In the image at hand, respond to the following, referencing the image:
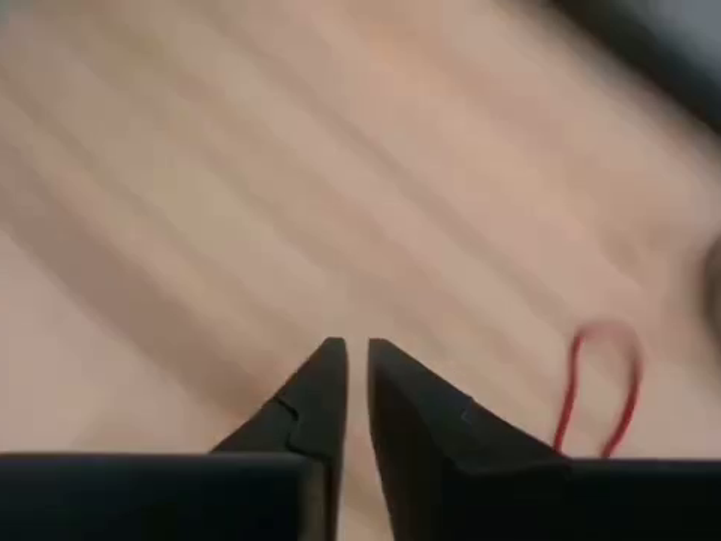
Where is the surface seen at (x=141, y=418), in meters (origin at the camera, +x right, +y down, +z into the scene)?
(-0.095, 0.065, 0.203)

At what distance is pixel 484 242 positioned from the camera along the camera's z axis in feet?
0.801

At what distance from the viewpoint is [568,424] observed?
0.762ft

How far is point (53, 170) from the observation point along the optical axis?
0.219 metres

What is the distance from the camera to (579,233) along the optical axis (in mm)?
253

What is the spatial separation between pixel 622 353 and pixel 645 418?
0.031m

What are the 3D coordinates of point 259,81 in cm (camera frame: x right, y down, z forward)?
(-5.2, -9.6, 24.4)

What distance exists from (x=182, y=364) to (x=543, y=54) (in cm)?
24.6

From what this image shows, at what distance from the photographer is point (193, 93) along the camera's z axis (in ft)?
0.779

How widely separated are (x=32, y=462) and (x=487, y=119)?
0.853 feet

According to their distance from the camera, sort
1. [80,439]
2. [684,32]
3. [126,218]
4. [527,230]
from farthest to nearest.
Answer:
[684,32], [527,230], [126,218], [80,439]

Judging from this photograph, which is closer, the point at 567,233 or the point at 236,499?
the point at 236,499

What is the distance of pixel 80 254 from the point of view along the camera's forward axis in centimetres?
21.3

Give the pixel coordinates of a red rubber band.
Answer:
(600, 392)

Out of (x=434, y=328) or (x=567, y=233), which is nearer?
(x=434, y=328)

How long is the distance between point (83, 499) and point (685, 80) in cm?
32.5

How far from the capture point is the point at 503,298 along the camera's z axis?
240mm

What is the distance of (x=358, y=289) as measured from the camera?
0.230 m
